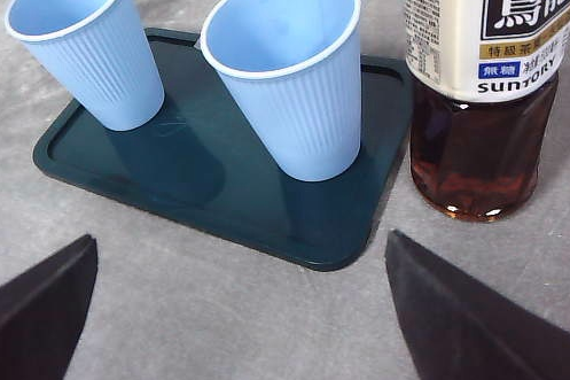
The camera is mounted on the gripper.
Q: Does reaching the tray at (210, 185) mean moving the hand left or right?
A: Left
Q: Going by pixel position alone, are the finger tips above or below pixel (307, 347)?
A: Above
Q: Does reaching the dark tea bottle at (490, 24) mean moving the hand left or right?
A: Right
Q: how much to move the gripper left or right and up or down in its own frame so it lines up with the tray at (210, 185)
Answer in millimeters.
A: Left: 20 mm; down: 87 mm
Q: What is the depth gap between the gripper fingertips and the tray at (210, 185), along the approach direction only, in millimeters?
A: Approximately 198 mm
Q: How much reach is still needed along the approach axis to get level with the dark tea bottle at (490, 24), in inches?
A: Approximately 3.1 in
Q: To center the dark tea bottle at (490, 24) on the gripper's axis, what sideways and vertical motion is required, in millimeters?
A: Right: 87 mm; up: 39 mm
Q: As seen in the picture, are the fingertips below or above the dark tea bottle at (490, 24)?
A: Below
